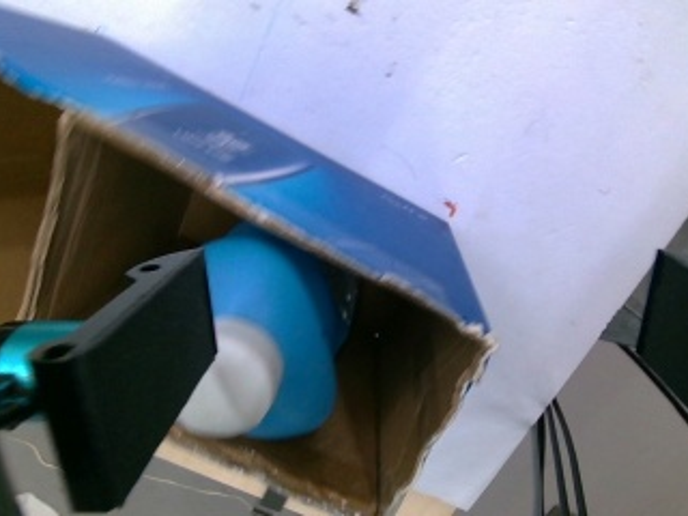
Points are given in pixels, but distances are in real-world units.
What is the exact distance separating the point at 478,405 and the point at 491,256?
0.398ft

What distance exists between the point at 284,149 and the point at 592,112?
193 mm

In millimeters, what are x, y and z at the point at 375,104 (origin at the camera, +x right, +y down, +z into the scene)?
(20, -97, 292)

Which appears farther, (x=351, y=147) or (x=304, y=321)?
(x=351, y=147)

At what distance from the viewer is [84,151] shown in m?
0.161

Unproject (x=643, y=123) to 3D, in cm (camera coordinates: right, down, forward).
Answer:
(19.1, -8.6, 28.0)

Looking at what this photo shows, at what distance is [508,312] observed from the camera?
1.075ft

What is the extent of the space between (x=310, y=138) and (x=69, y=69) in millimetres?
146

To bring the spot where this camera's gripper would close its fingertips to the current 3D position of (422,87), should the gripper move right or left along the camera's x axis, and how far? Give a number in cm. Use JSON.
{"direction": "right", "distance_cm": 2.9}

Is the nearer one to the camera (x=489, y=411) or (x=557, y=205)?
(x=557, y=205)

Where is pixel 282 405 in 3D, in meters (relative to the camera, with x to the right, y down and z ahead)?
(-0.020, 0.048, 0.155)

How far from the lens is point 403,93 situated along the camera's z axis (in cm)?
28.9

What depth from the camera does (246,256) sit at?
158 mm

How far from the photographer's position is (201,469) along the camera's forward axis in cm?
40.0

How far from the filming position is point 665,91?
0.273 m

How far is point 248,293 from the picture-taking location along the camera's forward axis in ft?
0.484

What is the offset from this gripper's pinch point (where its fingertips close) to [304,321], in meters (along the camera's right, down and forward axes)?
(-0.033, 0.014, 0.046)

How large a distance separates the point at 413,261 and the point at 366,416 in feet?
0.339

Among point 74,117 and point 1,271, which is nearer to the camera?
point 74,117

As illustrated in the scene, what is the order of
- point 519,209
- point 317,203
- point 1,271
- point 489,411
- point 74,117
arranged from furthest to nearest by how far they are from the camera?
point 489,411 > point 519,209 > point 1,271 > point 317,203 > point 74,117

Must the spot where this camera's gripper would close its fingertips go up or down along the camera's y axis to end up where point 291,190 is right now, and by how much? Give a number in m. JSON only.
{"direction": "up", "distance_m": 0.034}

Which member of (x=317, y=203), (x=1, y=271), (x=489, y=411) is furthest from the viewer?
(x=489, y=411)

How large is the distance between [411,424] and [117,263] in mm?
158

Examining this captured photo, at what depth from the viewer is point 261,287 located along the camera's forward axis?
0.501 ft

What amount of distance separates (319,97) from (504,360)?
227 mm

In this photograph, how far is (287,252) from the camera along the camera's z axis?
0.547 ft

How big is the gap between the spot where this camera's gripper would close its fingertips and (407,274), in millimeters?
52
